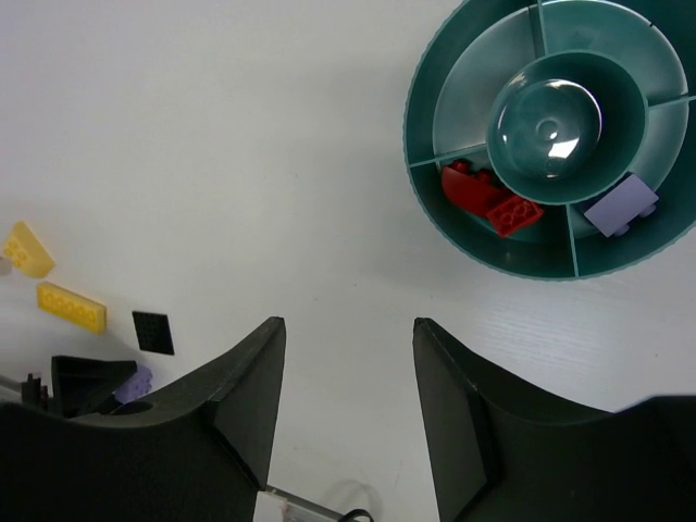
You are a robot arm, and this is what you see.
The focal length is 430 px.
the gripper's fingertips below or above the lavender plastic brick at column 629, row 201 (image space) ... below
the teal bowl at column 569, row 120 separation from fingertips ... 19.7cm
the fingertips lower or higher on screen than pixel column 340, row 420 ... higher
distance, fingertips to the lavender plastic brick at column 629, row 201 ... 17.6cm
